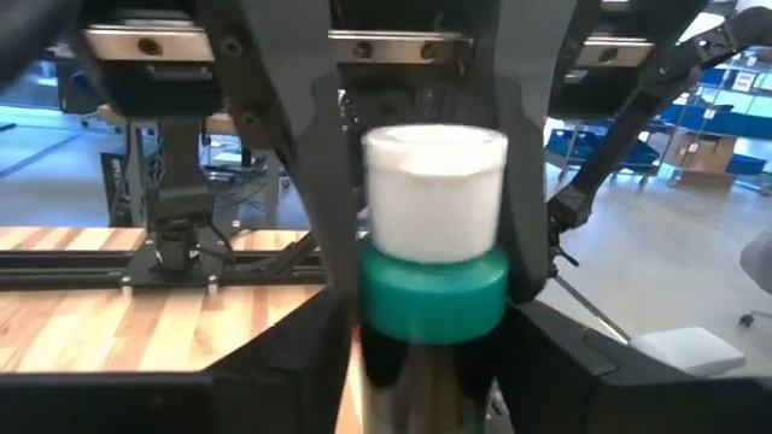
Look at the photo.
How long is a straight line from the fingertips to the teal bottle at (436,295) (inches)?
The teal bottle at (436,295) is 1.4 inches away.
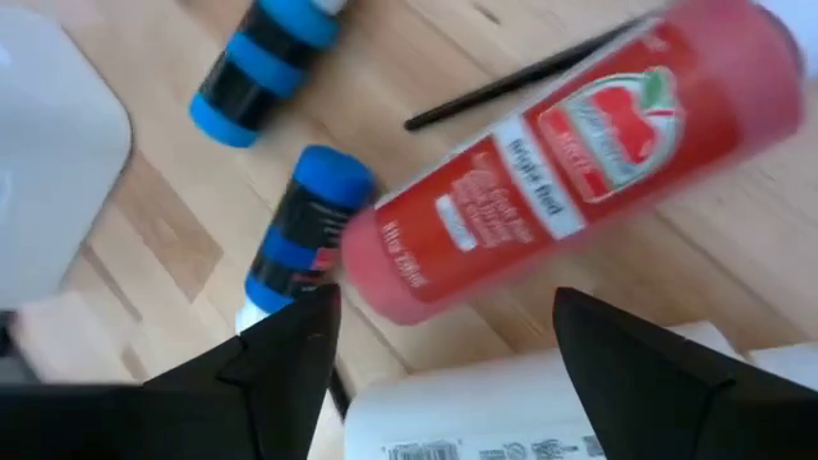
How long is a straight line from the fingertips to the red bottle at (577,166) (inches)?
The red bottle at (577,166) is 2.0 inches away.
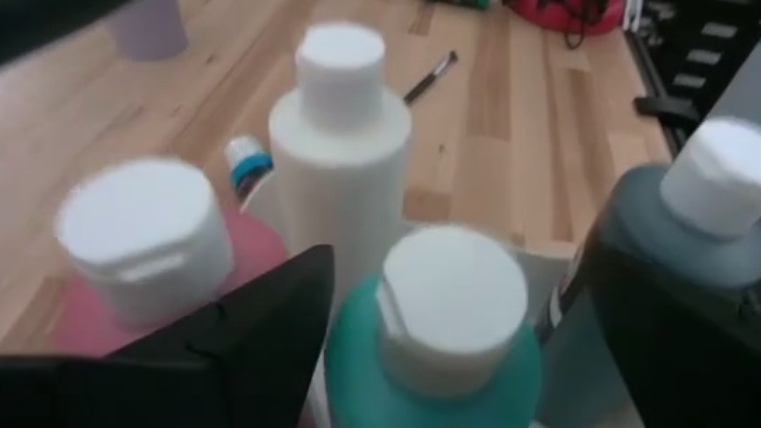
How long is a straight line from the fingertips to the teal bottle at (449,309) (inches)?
The teal bottle at (449,309) is 1.3 inches away.
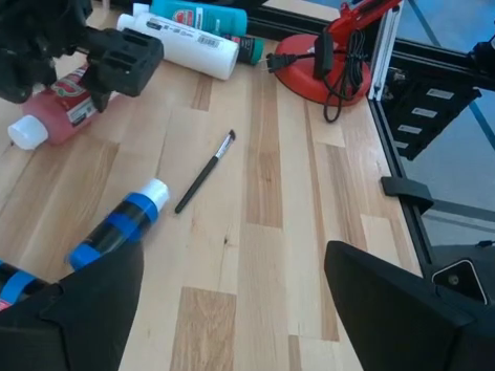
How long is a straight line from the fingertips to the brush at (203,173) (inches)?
The brush at (203,173) is 9.7 inches away.
